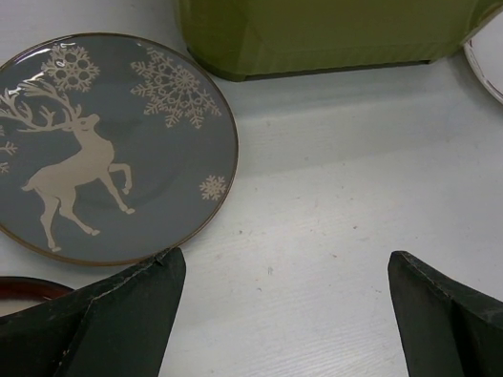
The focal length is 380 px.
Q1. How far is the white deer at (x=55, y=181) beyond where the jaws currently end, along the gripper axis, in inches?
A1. Roughly 5 in ahead of the tips.

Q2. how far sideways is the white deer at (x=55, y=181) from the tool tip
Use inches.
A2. About 8 in left, I think.

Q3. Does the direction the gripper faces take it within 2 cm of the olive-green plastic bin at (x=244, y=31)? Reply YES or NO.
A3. NO

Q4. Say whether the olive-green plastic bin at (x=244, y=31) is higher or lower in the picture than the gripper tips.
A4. In the picture, the olive-green plastic bin at (x=244, y=31) appears higher than the gripper tips.

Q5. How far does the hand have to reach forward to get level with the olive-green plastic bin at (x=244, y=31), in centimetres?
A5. 22 cm forward.

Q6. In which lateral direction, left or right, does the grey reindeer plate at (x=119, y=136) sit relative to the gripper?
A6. The answer is left.

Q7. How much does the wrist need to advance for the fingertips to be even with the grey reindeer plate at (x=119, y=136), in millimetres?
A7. Something like 186 mm.

